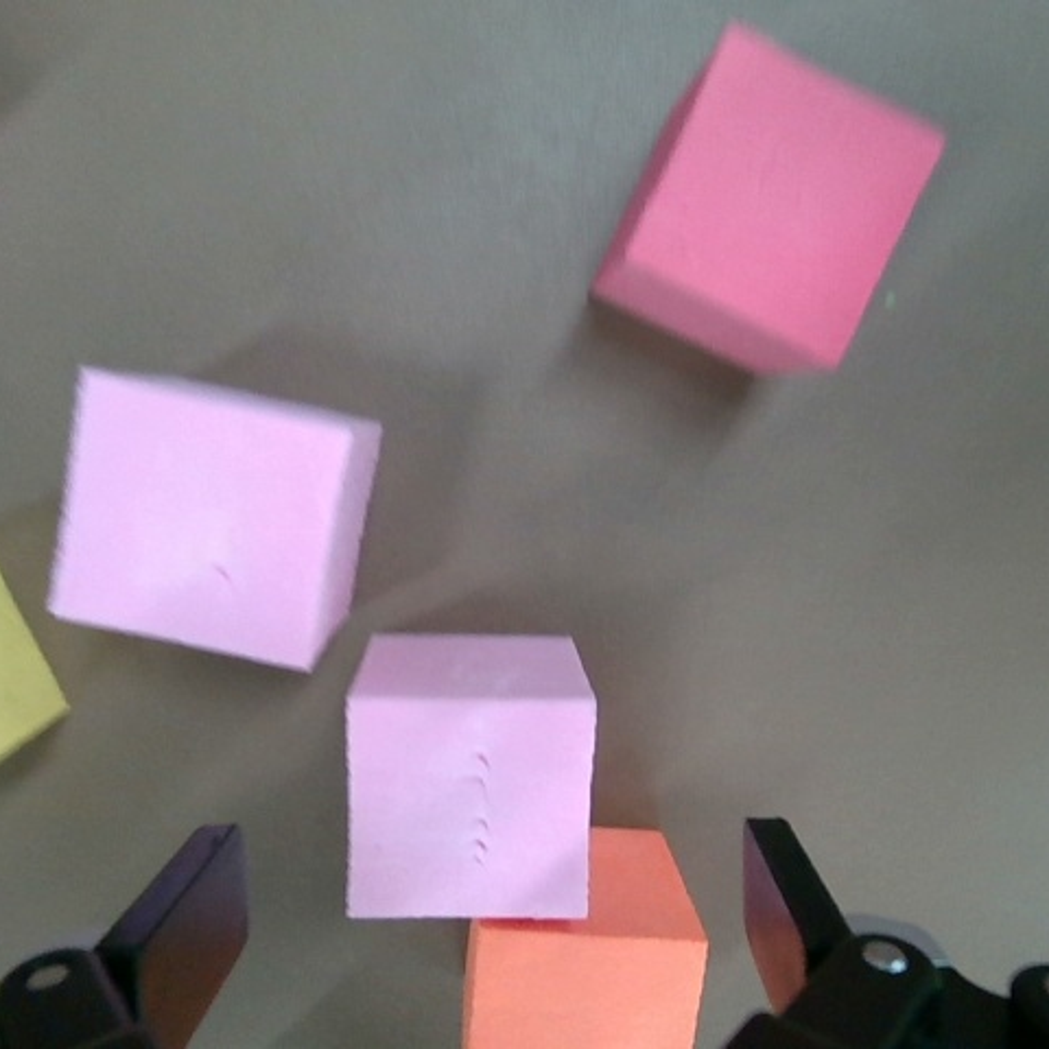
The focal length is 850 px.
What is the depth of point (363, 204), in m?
0.25
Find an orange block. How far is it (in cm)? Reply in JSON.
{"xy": [582, 953], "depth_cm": 22.2}
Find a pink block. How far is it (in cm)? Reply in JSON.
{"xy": [470, 772], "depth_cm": 21.3}
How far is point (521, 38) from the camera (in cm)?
24.4
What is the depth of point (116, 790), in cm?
26.4
